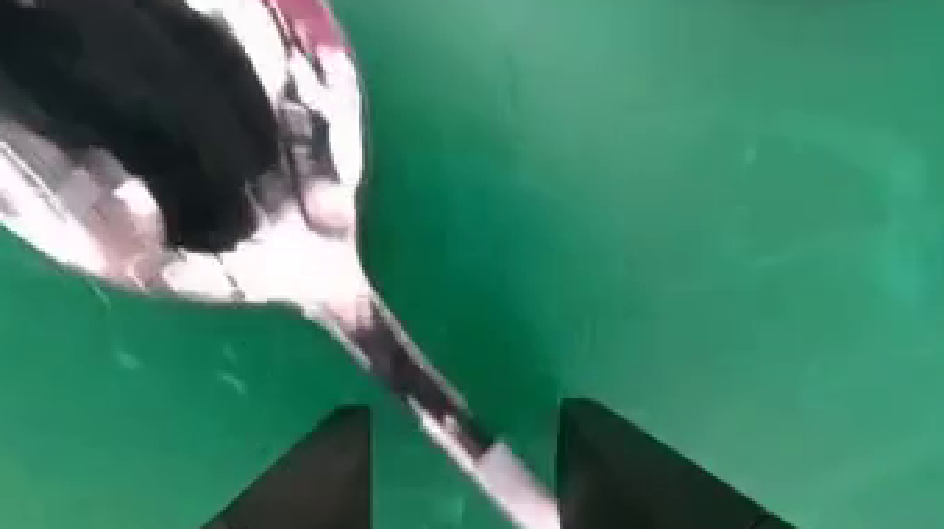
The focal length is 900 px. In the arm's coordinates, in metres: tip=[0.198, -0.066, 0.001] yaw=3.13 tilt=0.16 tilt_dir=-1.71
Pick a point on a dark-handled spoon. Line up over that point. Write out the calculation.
Dark-handled spoon: pixel (121, 79)
Spot straight below the gripper: (452, 432)
Offset right in the picture ≈ -0.039 m
Offset up in the picture ≈ 0.044 m
Picture right, in the arm's axes = (cos(yaw), sin(yaw)) = (cos(3.13), sin(3.13)) = (-1.000, 0.012)
Picture up, in the arm's axes = (-sin(yaw), cos(yaw)) = (-0.012, -1.000)
Move = offset right · picture right + offset up · picture up = -0.039 · (-1.000, 0.012) + 0.044 · (-0.012, -1.000) = (0.038, -0.044) m
Target = tip + move = (0.198, -0.066) + (0.038, -0.044) = (0.236, -0.110) m
Length of the move = √(0.038² + (-0.044)²) = 0.058 m
Lined up already (within 0.02 m)? 0.058 ≥ 0.02, so no
